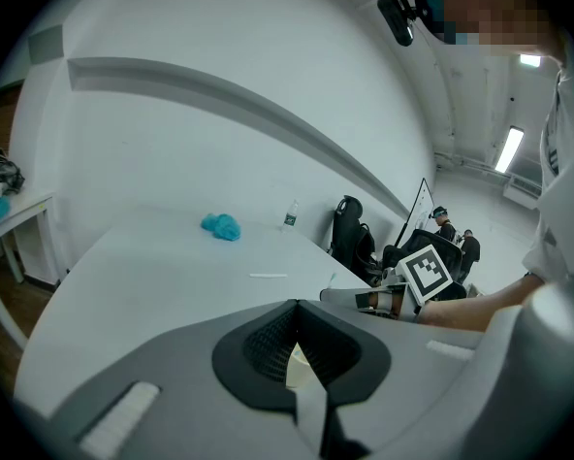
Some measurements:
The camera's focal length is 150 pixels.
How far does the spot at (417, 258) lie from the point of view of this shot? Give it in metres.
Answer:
0.160
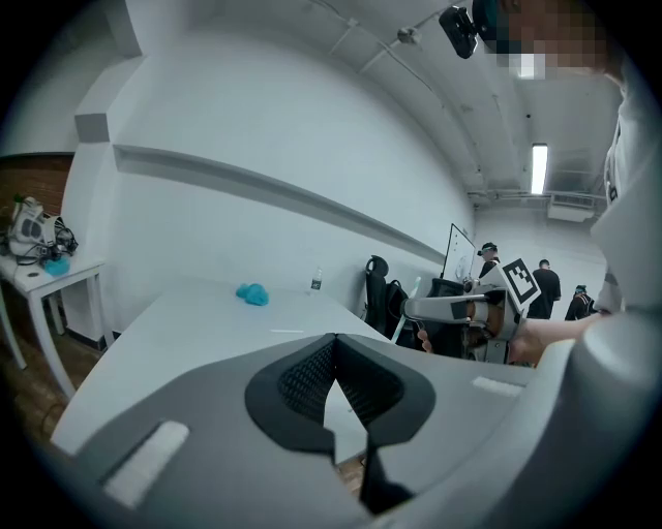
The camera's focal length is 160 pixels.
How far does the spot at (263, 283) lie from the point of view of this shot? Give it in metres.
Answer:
1.120
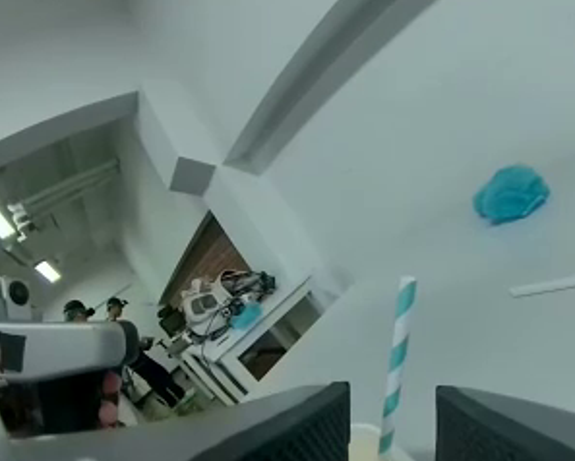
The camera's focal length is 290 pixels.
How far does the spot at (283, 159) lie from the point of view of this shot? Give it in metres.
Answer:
1.514
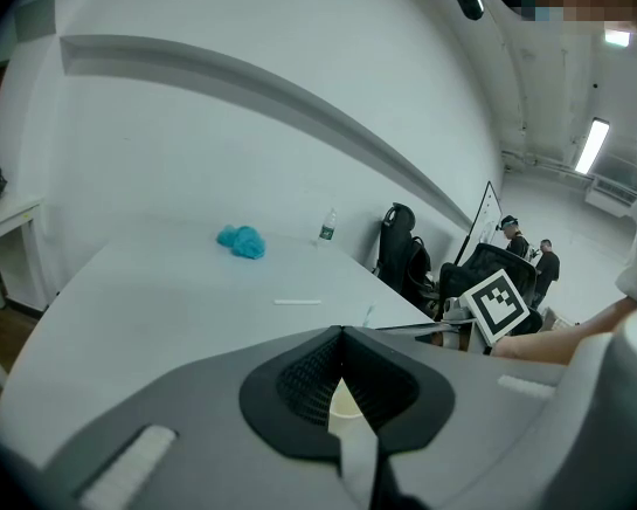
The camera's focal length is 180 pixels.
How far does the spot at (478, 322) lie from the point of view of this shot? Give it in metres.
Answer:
0.138
